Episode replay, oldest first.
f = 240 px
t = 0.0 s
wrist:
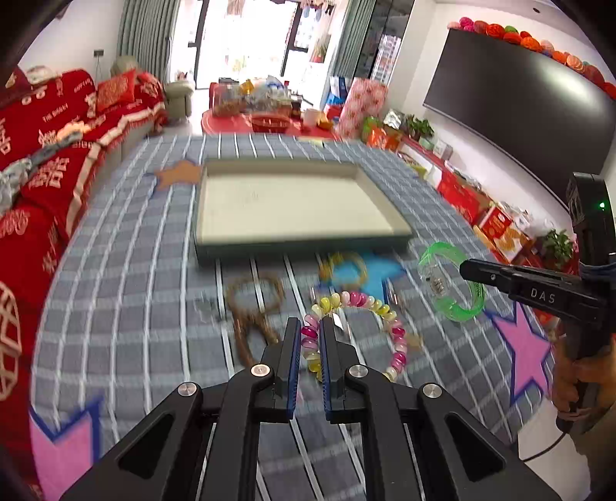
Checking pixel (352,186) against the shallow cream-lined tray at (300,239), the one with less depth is the shallow cream-lined tray at (300,239).
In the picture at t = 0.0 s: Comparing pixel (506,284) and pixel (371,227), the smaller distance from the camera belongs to pixel (506,284).
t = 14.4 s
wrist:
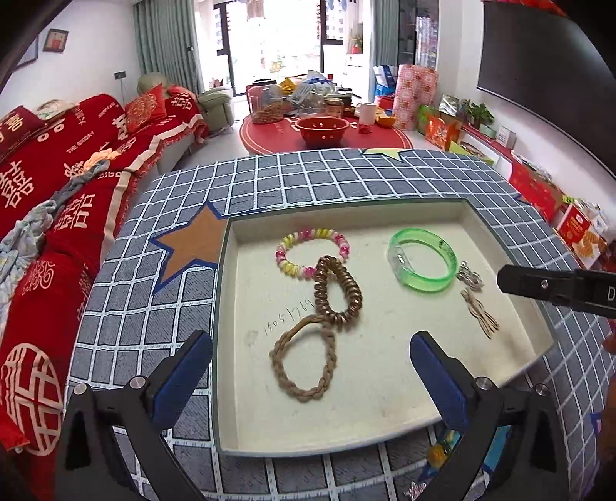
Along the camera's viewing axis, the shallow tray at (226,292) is 19.0 cm out.
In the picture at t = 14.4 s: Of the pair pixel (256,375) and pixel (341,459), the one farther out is pixel (256,375).
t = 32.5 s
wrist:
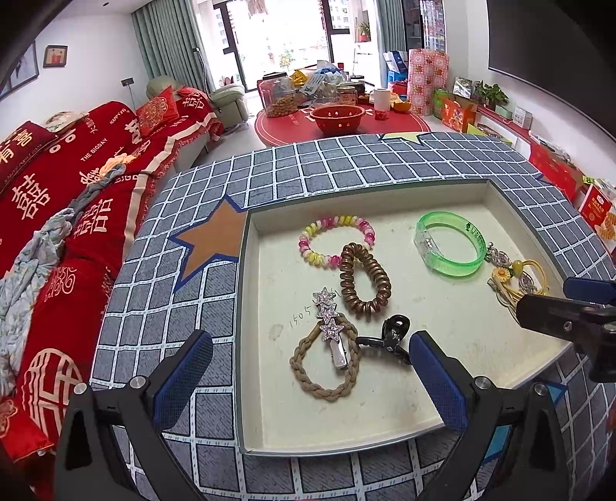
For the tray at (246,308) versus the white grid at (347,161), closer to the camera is the tray.
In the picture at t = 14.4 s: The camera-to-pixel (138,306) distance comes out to 20.3 cm.
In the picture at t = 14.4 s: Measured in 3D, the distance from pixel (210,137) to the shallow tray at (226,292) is 249.6 cm.
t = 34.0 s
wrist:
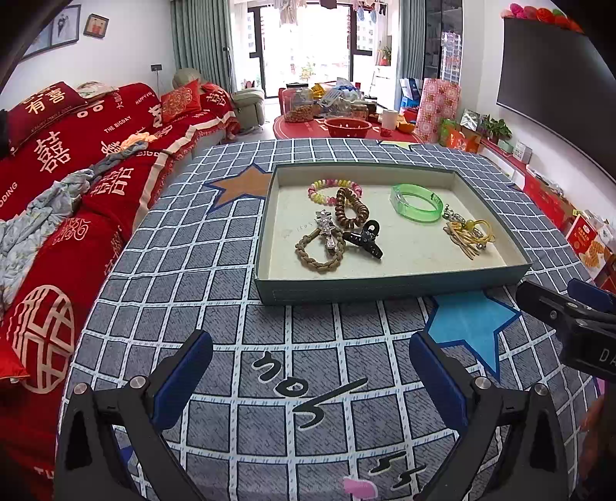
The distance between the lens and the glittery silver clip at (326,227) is 24.3 cm.
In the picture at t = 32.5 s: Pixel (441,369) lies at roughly 7.5 cm from the camera.
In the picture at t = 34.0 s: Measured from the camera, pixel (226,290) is 21.0 cm away.
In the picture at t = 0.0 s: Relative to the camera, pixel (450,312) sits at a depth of 16.6 cm.
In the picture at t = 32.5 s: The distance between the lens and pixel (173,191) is 36.6 cm.
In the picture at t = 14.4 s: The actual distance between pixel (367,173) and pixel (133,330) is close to 38.3 cm.
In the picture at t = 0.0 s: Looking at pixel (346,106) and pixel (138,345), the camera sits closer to pixel (138,345).
